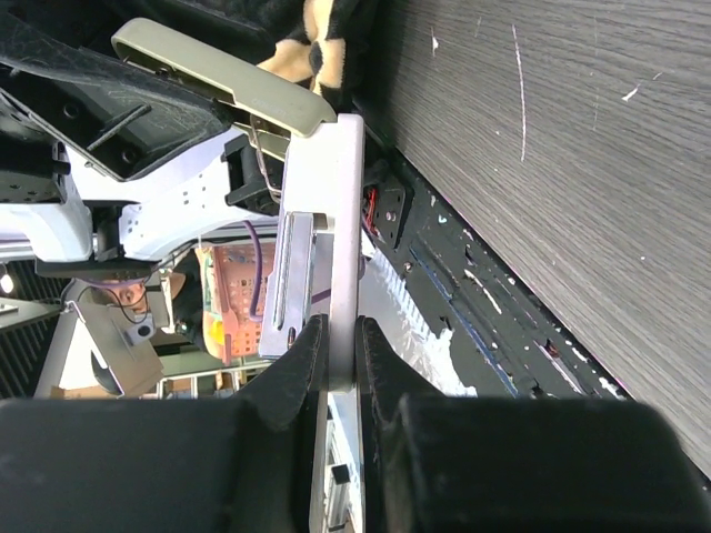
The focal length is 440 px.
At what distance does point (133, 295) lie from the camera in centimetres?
86.9

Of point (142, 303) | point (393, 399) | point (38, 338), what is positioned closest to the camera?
point (393, 399)

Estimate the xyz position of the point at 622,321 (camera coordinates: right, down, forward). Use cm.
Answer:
(12.8, 2.3, 20.2)

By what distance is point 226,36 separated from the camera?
19.3 centimetres

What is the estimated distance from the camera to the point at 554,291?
0.242 metres

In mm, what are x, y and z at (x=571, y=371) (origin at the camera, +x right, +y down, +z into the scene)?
(120, 54, 235)

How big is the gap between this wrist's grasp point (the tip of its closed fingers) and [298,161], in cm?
6.0

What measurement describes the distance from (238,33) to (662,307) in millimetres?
218

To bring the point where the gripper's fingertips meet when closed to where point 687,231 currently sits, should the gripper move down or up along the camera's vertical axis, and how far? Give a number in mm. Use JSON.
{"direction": "up", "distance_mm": 34}

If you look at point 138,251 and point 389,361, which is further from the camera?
point 138,251

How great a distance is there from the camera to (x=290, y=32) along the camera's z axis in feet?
1.249

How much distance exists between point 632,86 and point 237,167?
335 mm

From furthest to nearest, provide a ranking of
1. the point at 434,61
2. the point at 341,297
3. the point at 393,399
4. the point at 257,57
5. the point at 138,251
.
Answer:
the point at 138,251, the point at 434,61, the point at 257,57, the point at 341,297, the point at 393,399

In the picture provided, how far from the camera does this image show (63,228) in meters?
0.426

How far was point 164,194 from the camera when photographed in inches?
18.49

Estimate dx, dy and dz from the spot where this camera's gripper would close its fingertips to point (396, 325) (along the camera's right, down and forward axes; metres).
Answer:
(0.051, 0.039, 0.306)

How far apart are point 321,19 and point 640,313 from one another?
0.313 meters

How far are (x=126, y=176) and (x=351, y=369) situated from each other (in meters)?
0.161

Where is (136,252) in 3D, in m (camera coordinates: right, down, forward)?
(-0.250, -0.022, 0.509)

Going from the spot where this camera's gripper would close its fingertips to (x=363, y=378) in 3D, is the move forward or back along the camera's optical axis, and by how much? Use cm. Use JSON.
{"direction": "back", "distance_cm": 5.9}

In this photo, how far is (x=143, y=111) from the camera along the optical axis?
0.185m

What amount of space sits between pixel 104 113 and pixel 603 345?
26.2 cm

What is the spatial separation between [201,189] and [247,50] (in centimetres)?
27.2

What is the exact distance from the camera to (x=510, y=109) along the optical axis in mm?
263

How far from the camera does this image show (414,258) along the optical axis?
39.7cm

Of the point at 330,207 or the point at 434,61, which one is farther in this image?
the point at 434,61

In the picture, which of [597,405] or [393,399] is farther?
[393,399]
